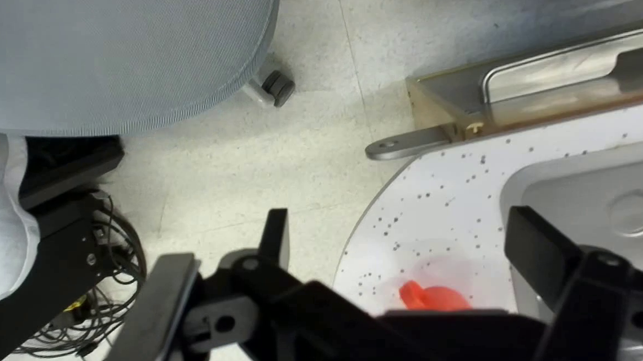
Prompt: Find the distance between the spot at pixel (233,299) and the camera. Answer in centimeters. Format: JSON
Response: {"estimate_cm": 11.1}

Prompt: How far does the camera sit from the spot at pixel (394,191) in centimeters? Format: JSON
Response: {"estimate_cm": 31.3}

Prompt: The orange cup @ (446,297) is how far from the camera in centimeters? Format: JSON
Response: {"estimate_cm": 31.7}

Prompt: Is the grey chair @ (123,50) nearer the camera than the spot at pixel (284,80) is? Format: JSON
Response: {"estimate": true}

